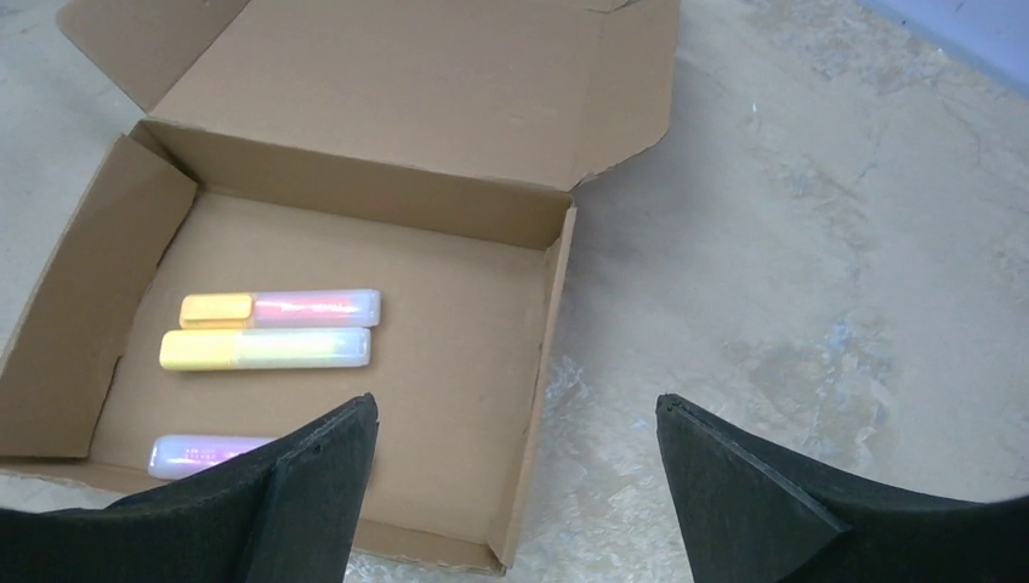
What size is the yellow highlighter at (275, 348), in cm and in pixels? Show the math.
Actual size ≈ 11.7 cm
Edge pixels: (160, 350), (369, 348)
Size in pixels = √((369 − 160)² + (350 − 348)²) = 209 px
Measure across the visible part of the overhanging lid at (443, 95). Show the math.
Actual size ≈ 29.5 cm
Edge pixels: (165, 95), (670, 95)
Size in pixels = 670 − 165 = 505 px
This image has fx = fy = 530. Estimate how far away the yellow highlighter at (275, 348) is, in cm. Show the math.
Distance = focal length × actual size / size in pixels = 530 × 11.7 / 209 = 29.7 cm
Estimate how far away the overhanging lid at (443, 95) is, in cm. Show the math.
Distance = focal length × actual size / size in pixels = 530 × 29.5 / 505 = 31.0 cm
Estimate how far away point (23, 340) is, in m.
0.26
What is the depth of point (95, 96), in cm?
37.6
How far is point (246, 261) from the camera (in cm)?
33.6
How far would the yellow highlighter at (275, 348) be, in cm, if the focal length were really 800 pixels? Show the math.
Distance = focal length × actual size / size in pixels = 800 × 11.7 / 209 = 44.8 cm
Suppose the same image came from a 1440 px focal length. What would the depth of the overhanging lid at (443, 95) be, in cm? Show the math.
Distance = focal length × actual size / size in pixels = 1440 × 29.5 / 505 = 84.1 cm
